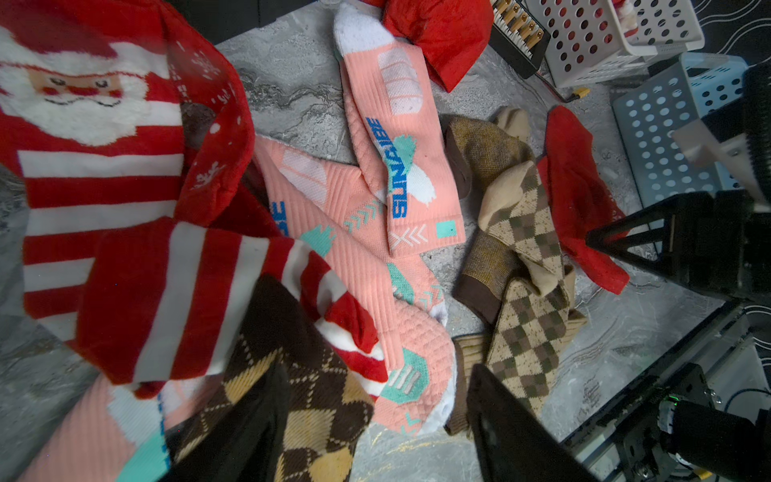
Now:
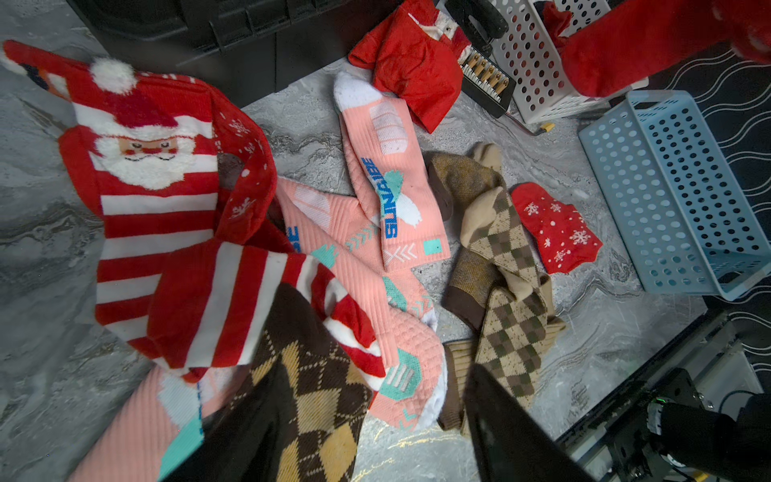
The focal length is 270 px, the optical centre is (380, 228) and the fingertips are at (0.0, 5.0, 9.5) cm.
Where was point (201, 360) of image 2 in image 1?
[155, 372]
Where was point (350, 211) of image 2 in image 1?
[351, 183]
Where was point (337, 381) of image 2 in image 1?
[331, 401]
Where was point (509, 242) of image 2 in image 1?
[534, 226]
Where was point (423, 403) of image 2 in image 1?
[430, 410]
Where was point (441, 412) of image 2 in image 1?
[449, 418]
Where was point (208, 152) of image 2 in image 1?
[167, 99]
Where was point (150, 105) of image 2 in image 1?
[67, 20]
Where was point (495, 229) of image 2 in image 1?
[518, 210]
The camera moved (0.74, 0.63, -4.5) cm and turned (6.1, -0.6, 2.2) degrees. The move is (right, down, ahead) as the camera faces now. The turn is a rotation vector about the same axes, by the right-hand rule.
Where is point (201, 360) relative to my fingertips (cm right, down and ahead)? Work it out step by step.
In image 1: (155, 372)
Lens distortion: small
With the camera's turn undone = (155, 372) rotated by (-6.1, 0.6, -2.2) degrees = (151, 419)
Shift in y = 419 - 360 = 59 px
Pixels from centre = 419 - 228 = 191 px
Depth = (focal length · move down - pixels from centre · move ahead) / shift = (270 · 0.63 - 191 · (-4.5)) / 59 = (170.1 - (-859.5)) / 59 = 1029.6 / 59 = 17.5 cm
Right of the camera ≈ -11.6 cm
Down from the camera ≈ 8.0 cm
From the fingertips = (right, down, depth) - fingertips = (-11.6, 8.0, 17.5) - (0.0, 5.0, 9.5) = (-11.6, 3.0, 8.0) cm
Between the fingers? no
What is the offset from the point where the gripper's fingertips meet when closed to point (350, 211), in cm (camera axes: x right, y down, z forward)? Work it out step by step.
In image 1: (351, 183)
Lens distortion: small
With the camera's turn undone = (351, 183) rotated by (-6.1, 0.6, -2.2) degrees = (353, 213)
Shift in x = 353 - 350 = 3 px, too small to triangulate
Depth by eye ≈ 27.7 cm
Right of the camera = (x - centre x) · depth / focal length = (350 - 380) · 27.7 / 270 = -3.1 cm
Down from the camera = (y - centre y) · depth / focal length = (211 - 228) · 27.7 / 270 = -1.7 cm
From the fingertips = (right, down, depth) - fingertips = (-3.1, -1.7, 27.7) - (0.0, 5.0, 9.5) = (-3.1, -6.7, 18.2) cm
Between the fingers? no
